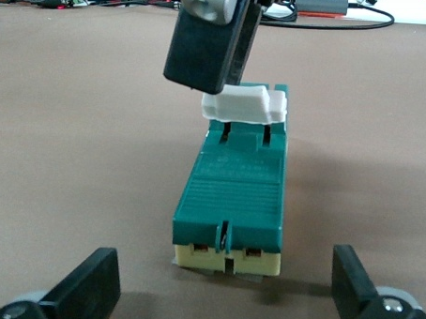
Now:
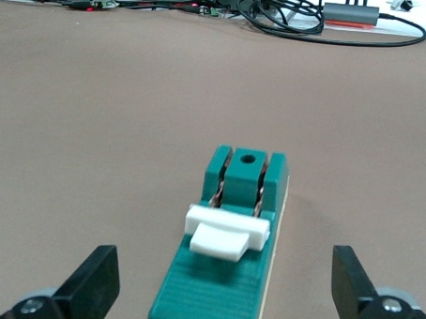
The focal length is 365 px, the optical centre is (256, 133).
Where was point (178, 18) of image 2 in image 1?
[153, 12]
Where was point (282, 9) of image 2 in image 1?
hidden
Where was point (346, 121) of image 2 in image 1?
[333, 83]
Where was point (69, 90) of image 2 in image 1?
[50, 69]
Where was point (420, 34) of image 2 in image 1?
[389, 19]
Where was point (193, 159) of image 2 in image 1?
[189, 116]
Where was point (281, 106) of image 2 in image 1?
[267, 74]
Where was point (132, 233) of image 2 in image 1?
[136, 176]
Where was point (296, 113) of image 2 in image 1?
[283, 78]
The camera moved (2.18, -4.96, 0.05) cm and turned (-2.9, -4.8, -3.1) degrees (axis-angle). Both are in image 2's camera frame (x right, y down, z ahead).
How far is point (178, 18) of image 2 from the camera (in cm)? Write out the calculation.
In image 1: (153, 12)
Lens distortion: small
Corrected for the turn = (153, 12) rotated by (2.9, 4.8, 3.1) degrees = (191, -11)
Shift in y = -11 - 18 = -29 px
Pixels from centre = -11 - 133 = -144 px
Depth = (focal length * move down - pixels from centre * move ahead) / shift = (365 * (-4.96) - (-144) * 0.05) / (-29) = (-1810.4 - (-7.2)) / (-29) = -1803.2 / (-29) = 62.2 cm
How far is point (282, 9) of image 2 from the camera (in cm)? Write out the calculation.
In image 1: hidden, so can't triangulate
Depth: about 64.7 cm
